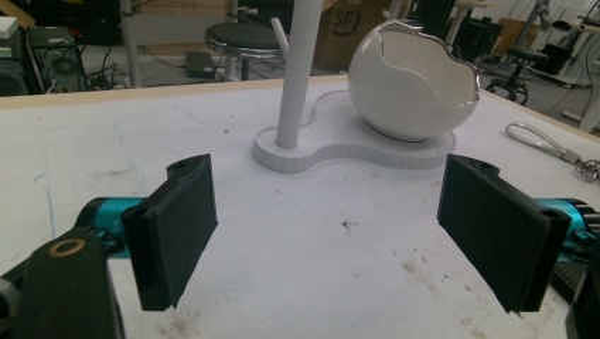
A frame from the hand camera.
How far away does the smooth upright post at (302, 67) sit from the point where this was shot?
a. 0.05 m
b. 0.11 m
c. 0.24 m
c
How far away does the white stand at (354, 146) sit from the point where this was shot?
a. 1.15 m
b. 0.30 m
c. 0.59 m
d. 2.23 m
b
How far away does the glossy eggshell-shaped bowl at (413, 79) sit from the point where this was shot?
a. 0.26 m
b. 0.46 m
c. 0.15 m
a
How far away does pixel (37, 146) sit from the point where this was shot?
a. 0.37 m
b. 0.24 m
b
